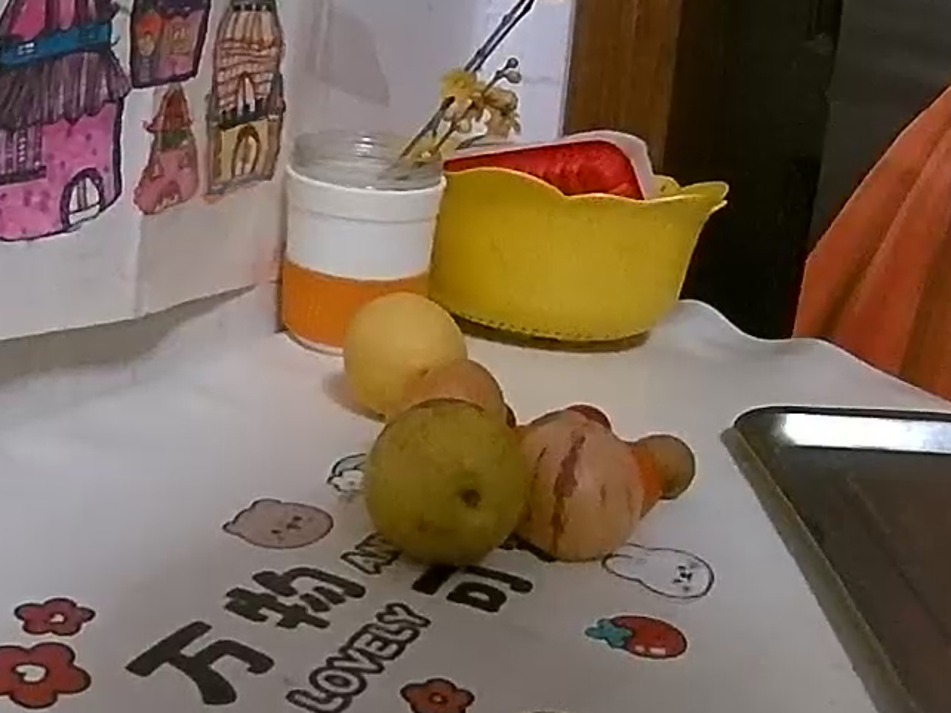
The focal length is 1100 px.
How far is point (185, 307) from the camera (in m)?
0.519
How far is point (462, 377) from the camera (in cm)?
41.7
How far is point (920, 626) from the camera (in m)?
0.340
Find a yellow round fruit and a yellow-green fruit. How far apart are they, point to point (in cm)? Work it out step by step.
Yellow round fruit: pixel (400, 334), depth ≈ 45.9 cm
Yellow-green fruit: pixel (442, 475), depth ≈ 32.6 cm
Offset across the image ≈ 6.4 cm
Depth offset = 45.9 − 32.6 = 13.3 cm
Total distance = √(offset across the image² + depth offset²) = √(6.4² + 13.3²) = 14.8 cm
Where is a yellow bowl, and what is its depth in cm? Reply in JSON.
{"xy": [532, 260], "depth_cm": 57.6}
